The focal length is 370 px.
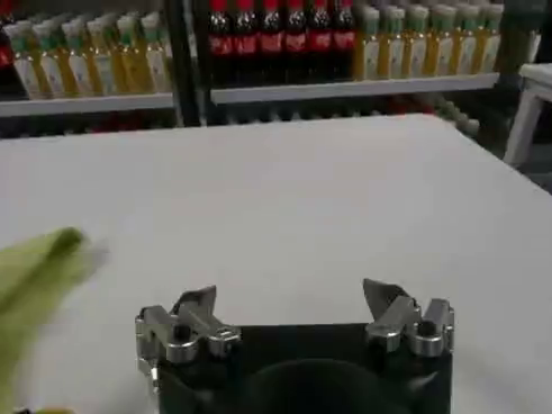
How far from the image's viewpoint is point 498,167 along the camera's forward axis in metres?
0.490

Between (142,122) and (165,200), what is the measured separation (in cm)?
93.6

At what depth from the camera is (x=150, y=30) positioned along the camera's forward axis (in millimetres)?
1045

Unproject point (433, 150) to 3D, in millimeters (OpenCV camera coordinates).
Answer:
(231, -83, 542)

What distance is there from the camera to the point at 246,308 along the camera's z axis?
0.294 metres

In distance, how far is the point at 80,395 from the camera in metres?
0.235

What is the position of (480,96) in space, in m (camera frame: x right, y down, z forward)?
(0.692, -0.373, 1.244)

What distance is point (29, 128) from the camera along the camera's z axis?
1.310 metres

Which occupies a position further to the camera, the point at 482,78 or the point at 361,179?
the point at 482,78

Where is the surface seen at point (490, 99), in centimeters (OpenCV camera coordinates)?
(71.0, -35.4, 121.5)

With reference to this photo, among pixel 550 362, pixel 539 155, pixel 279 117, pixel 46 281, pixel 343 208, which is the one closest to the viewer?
pixel 550 362

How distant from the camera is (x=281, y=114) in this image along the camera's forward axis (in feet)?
4.321

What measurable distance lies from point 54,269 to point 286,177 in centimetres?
27.7

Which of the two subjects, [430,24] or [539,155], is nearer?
[430,24]

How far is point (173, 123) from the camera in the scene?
130.1 cm

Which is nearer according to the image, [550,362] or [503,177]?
[550,362]

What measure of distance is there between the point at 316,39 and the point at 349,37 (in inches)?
3.75

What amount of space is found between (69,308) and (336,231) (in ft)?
0.817

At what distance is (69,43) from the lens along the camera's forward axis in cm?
104.3

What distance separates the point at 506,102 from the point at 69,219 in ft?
4.069

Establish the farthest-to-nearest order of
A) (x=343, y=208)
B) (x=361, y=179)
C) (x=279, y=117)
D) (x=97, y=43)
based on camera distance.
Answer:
1. (x=279, y=117)
2. (x=97, y=43)
3. (x=361, y=179)
4. (x=343, y=208)

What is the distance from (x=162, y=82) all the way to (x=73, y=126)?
0.450 meters

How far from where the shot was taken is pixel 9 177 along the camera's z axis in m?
0.509
